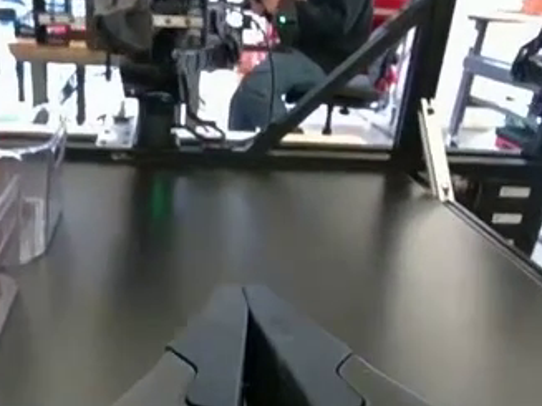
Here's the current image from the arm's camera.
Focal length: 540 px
Is point (264, 191) farther from the camera than point (88, 362), or is it the other way around?

Out of point (264, 191) and point (88, 362), the one further from the camera is point (264, 191).

How much farther into the scene does point (406, 214) lie than point (345, 254)? Roughly is fine.

The range offset of point (406, 214) beyond point (345, 254) is 13 cm.

From where this photo was taken, how far away is point (355, 377)? Roughly is fine.

The camera sees point (355, 377) at a depth of 7 cm.

Report the point-to-point distance between point (345, 254) and point (294, 234). Roughly is fine.

The distance of point (345, 254) from point (294, 234) is about 7 cm.

Pick the nearer of point (294, 234) and point (269, 181).

Of point (294, 234) and point (269, 181), the camera is closer to point (294, 234).

